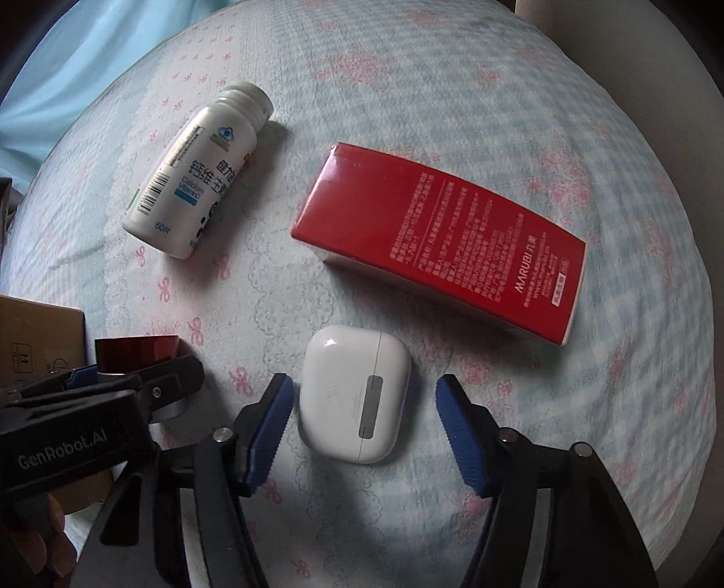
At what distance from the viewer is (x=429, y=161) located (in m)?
0.122

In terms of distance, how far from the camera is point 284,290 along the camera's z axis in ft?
0.409

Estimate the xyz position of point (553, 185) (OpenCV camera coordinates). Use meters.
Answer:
(0.103, -0.067, 0.112)

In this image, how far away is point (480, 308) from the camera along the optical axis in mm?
81

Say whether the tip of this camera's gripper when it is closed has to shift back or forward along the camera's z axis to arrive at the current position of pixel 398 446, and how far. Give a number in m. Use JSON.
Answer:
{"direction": "back", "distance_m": 0.018}

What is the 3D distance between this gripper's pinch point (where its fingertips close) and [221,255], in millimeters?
100

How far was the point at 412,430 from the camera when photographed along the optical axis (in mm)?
111

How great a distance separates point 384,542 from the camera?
10.2 cm

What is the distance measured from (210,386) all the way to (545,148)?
0.228 m

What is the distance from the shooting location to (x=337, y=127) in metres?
0.132

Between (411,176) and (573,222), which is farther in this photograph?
(573,222)

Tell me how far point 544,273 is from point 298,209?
11.2cm

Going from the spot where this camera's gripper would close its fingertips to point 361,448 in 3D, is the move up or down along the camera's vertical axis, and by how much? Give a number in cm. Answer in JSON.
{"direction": "down", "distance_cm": 1.8}

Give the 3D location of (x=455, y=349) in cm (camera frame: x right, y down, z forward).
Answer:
(4.0, 1.7, 11.3)

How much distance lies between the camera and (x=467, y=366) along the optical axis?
0.365 feet

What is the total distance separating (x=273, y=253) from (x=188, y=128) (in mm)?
85

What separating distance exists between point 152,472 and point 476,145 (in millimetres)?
192

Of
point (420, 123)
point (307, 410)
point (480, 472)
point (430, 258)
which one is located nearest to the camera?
point (480, 472)

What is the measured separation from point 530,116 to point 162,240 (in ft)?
0.715

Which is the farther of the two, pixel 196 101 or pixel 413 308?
pixel 196 101

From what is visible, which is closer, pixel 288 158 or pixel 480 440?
pixel 480 440

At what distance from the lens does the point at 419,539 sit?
0.327 ft

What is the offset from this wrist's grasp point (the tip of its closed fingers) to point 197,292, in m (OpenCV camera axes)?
(-0.090, -0.046, 0.002)

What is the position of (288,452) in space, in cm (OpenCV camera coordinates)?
(-3.5, 6.7, 11.6)

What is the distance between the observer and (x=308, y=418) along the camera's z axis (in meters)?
0.105

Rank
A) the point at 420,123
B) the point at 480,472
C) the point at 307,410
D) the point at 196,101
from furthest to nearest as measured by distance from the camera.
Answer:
the point at 196,101 → the point at 420,123 → the point at 307,410 → the point at 480,472

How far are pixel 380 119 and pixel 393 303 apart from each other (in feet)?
0.344
